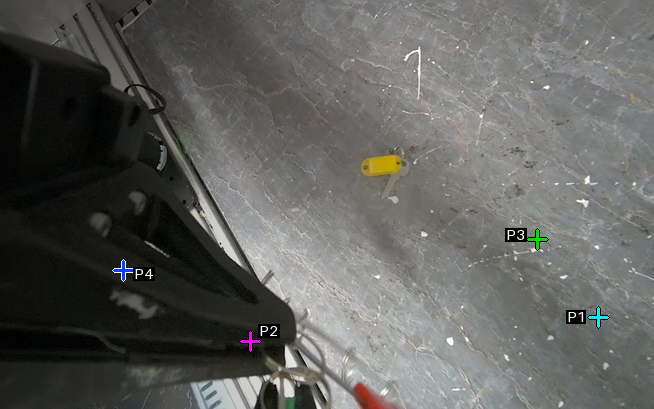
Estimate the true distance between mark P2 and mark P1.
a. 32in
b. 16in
b. 16in
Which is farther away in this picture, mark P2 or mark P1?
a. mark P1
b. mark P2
a. mark P1
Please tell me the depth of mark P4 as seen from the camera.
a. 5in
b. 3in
b. 3in
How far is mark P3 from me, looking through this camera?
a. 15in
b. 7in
a. 15in
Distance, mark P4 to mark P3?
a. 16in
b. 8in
a. 16in
